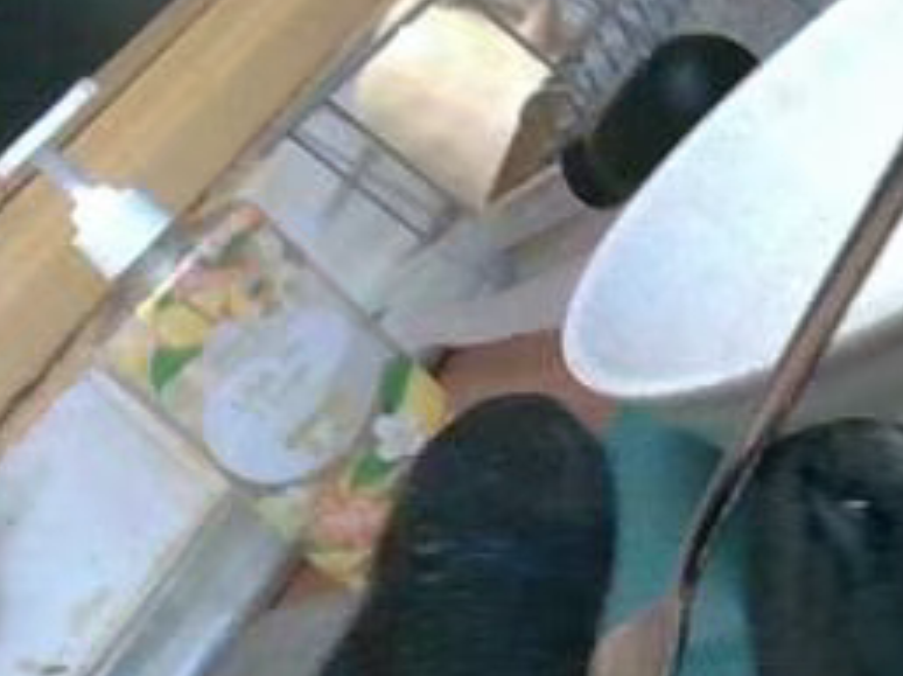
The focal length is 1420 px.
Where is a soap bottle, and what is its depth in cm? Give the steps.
Location: (232, 338)
Endpoints: (147, 404), (295, 245)
Apparent size = sqrt((295 - 147)**2 + (404 - 245)**2) = 217 px
True size ~ 7.1 cm
Distance from the camera = focal length * true size / apparent size = 1420 * 7.1 / 217 = 46.5 cm
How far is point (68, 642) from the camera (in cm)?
53.5
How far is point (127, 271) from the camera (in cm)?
47.0
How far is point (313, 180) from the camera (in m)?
0.636
